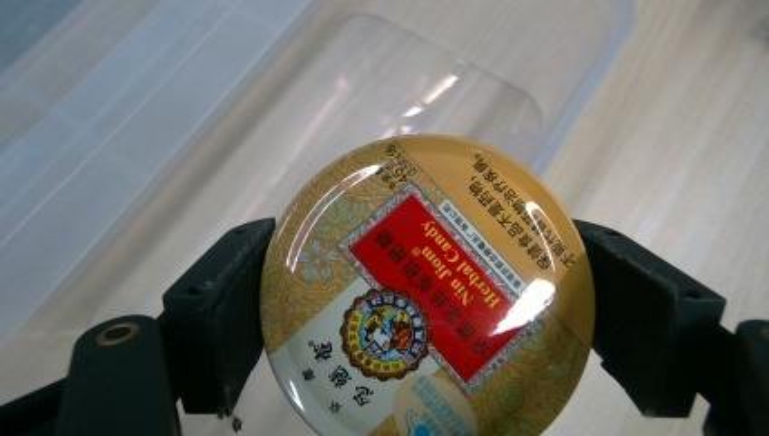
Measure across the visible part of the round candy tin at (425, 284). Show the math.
True size ~ 6.7 cm
Edge pixels: (263, 286), (590, 283)
Size in pixels = sqrt((590 - 263)**2 + (286 - 283)**2) = 327 px
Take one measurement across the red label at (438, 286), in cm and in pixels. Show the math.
True size ~ 3.5 cm
Edge pixels: (379, 221), (497, 351)
Size in pixels = sqrt((497 - 379)**2 + (351 - 221)**2) = 176 px
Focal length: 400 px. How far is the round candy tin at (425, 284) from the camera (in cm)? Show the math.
Depth = focal length * true size / size in pixels = 400 * 6.7 / 327 = 8.2 cm
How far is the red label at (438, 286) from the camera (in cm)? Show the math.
Depth = focal length * true size / size in pixels = 400 * 3.5 / 176 = 8.0 cm
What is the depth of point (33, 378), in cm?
23.8
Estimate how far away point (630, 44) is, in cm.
28.7
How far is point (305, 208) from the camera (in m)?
0.081
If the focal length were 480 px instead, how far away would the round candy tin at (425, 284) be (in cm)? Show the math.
Depth = focal length * true size / size in pixels = 480 * 6.7 / 327 = 9.8 cm
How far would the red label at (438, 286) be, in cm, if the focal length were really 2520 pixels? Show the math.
Depth = focal length * true size / size in pixels = 2520 * 3.5 / 176 = 50.1 cm
